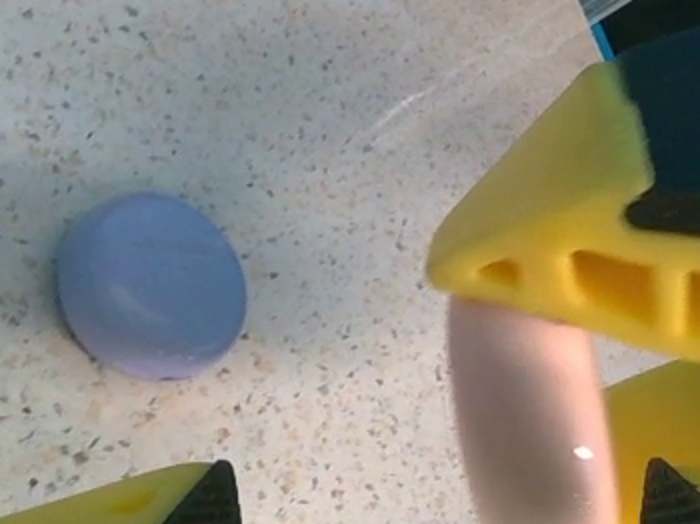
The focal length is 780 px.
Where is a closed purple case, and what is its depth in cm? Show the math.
Pixel: (153, 285)
Endpoints: (57, 286), (245, 286)
Size in pixels = 245 - 57 = 188 px
True size ≈ 4.7 cm
Distance = focal length * true size / size in pixels = 780 * 4.7 / 188 = 19.5 cm
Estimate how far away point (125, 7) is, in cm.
24.8
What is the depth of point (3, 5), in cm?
21.0
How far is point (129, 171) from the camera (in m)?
0.220
